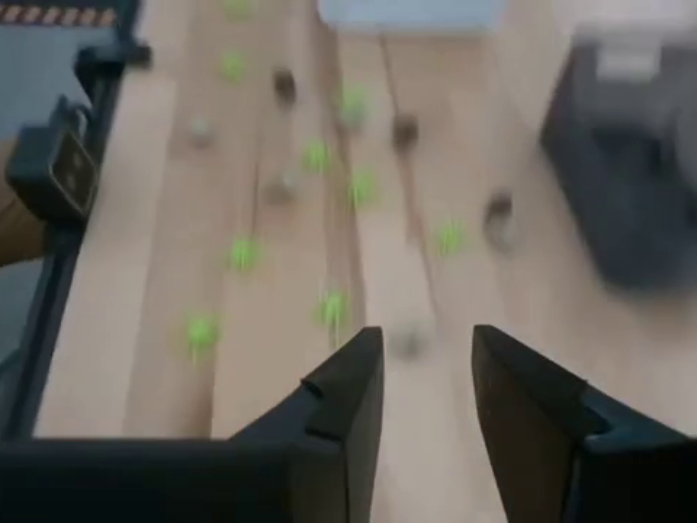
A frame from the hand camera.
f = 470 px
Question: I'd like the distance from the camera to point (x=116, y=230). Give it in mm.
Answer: 332 mm

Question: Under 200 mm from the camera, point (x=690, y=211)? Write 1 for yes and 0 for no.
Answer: 0

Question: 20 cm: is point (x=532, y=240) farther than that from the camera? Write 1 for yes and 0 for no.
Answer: 1

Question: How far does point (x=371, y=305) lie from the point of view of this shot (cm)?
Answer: 31.2 cm

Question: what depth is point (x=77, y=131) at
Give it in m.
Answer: 0.344 m

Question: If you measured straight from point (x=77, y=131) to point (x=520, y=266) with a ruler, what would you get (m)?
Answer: 0.331 m

